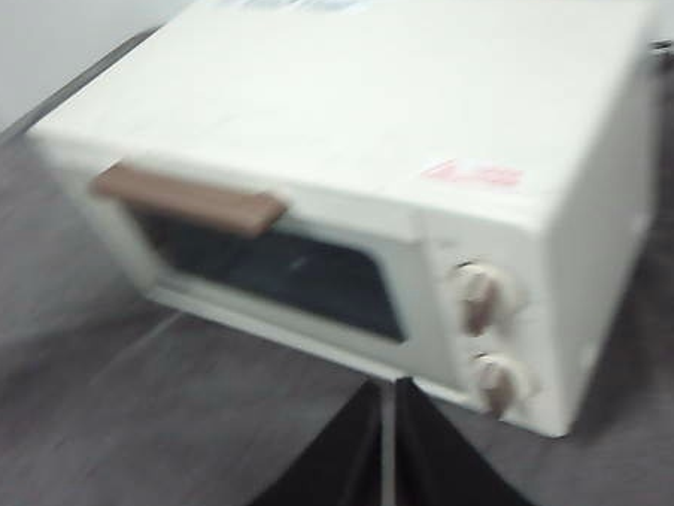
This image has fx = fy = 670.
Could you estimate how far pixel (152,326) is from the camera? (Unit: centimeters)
It's 60.3 cm away.

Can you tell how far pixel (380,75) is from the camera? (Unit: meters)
Somewhere near 0.408 m.

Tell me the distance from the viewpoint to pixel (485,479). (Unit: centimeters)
Roughly 8.5 cm.

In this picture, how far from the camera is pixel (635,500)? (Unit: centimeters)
Estimated at 38.7 cm.

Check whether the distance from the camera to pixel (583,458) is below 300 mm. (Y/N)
N

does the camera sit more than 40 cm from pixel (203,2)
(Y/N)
Y

